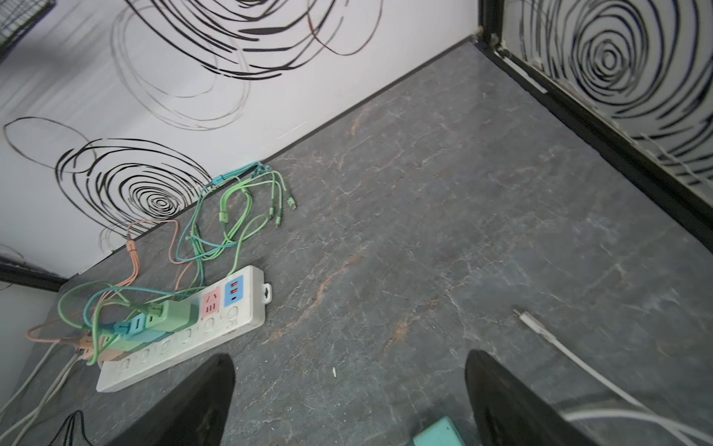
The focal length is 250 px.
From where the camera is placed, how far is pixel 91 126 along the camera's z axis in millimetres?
450

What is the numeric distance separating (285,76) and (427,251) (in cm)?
37.7

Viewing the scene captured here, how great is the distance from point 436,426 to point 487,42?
0.534 m

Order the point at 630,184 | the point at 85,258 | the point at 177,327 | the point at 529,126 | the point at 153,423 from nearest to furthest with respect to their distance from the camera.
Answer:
the point at 153,423
the point at 630,184
the point at 529,126
the point at 177,327
the point at 85,258

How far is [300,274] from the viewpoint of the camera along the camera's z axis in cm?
35.2

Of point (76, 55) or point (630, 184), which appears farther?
point (76, 55)

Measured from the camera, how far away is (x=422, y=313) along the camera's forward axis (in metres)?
0.262

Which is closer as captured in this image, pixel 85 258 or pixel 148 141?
pixel 148 141

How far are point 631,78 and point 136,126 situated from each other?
2.374 feet

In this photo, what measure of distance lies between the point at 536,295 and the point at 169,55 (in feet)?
1.887

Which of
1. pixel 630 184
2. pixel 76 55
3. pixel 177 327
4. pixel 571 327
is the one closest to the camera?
pixel 571 327

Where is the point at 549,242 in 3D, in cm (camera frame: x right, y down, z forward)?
(19.5, 2.0, 24.2)

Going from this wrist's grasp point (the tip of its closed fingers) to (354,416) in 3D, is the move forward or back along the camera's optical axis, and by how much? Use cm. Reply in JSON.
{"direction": "forward", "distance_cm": 15.3}

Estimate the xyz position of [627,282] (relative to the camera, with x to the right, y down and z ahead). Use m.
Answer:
(0.231, 0.047, 0.206)

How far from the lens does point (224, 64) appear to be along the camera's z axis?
416 millimetres

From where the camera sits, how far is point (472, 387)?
3.57 inches

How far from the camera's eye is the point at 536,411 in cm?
6.3

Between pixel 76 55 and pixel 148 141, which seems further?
pixel 148 141

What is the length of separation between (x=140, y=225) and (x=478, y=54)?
0.817 meters

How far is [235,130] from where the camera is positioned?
501mm

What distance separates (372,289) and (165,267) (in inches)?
17.56

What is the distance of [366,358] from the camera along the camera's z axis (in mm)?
267

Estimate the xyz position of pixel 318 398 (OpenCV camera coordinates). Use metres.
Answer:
(-0.033, 0.179, 0.269)

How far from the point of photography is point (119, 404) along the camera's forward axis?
0.389m

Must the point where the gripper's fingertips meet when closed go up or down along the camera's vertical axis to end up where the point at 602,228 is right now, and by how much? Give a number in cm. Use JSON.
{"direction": "up", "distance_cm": 4.4}

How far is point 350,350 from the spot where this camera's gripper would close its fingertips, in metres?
0.201

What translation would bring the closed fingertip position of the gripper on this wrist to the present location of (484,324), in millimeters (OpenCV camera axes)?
(129, 41, 141)
